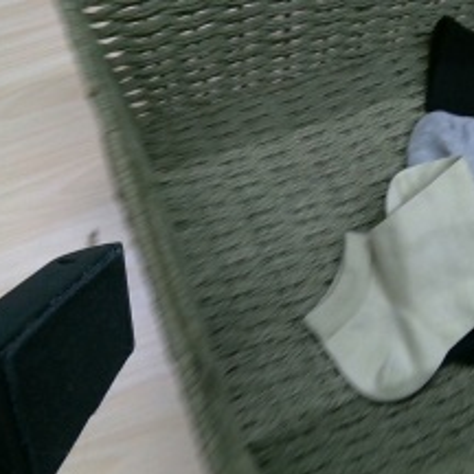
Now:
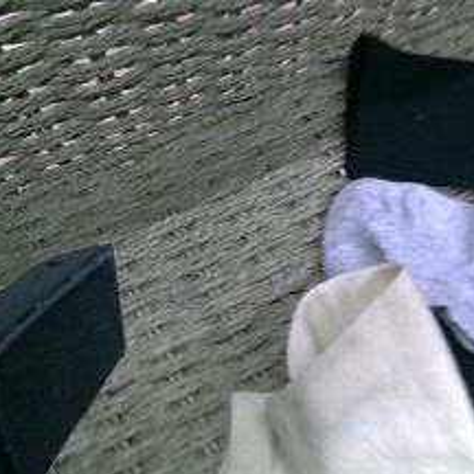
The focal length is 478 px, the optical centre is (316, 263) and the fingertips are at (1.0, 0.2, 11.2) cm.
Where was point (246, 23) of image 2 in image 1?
[374, 1]
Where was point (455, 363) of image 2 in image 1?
out of view
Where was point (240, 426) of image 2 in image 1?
[351, 248]
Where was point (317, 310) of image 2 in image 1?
[403, 183]
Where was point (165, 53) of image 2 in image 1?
[323, 17]
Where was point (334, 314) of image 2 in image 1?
[415, 185]
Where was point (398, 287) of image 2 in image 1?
[458, 167]
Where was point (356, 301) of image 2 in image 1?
[430, 178]
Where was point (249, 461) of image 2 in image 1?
[356, 269]
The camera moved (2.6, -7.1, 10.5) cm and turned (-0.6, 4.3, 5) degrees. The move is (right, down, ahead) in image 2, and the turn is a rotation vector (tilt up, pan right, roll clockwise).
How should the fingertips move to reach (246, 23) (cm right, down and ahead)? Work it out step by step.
Match in image 1: (374, 1)
Lens distortion: small
Corrected for the turn = (374, 1) rotated by (0.6, -4.3, -5) degrees = (315, -7)
Disparity in x = 315 - 246 = 69 px
Pixels from centre = 315 - 316 = -1 px
Depth = (focal length * move right - pixels from centre * move ahead) / disparity = (478 * 2.6 - (-1) * 10.5) / 69 = (1242.8 - (-10.5)) / 69 = 1253.3 / 69 = 18.2 cm
Right of the camera = (x - centre x) * depth / focal length = (246 - 316) * 18.2 / 478 = -2.7 cm
Down from the camera = (y - centre y) * depth / focal length = (23 - 263) * 18.2 / 478 = -9.1 cm
From the fingertips = (right, down, depth) - fingertips = (-2.7, -9.1, 18.2) - (1.0, 0.2, 11.2) = (-3.7, -9.3, 7.0) cm
Would the fingertips close on that exact spot? no
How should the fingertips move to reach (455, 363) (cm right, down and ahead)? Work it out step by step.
Match in image 1: out of view, so can't triangulate
Depth ≈ 18.2 cm
Right of the camera = (x - centre x) * depth / focal length = (455 - 316) * 18.2 / 478 = 5.3 cm
Down from the camera = (y - centre y) * depth / focal length = (363 - 263) * 18.2 / 478 = 3.8 cm
From the fingertips = (right, down, depth) - fingertips = (5.3, 3.8, 18.2) - (1.0, 0.2, 11.2) = (4.3, 3.6, 7.0) cm
Would the fingertips close on that exact spot? no
